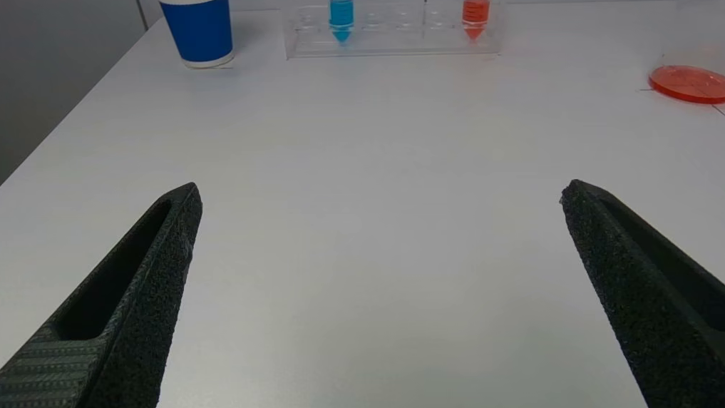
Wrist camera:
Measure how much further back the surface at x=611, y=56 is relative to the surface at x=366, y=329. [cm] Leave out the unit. 25.4
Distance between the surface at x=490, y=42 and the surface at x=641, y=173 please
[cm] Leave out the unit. 24.8
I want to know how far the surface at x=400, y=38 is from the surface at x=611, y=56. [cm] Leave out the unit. 23.1
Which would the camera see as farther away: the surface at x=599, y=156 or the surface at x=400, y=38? surface at x=400, y=38
